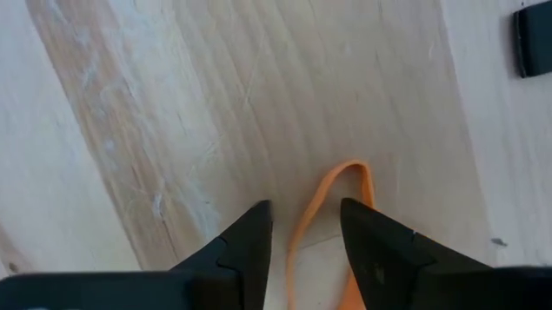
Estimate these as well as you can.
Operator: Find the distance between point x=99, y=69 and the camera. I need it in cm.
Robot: 9.8 cm.
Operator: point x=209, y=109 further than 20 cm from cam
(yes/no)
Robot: No.
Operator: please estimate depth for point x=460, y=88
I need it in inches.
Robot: 4.2 in.
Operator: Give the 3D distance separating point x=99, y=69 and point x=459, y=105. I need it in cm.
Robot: 13.3 cm.
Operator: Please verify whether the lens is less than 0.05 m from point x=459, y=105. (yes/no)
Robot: No.
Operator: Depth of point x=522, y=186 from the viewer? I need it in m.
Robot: 0.113 m.
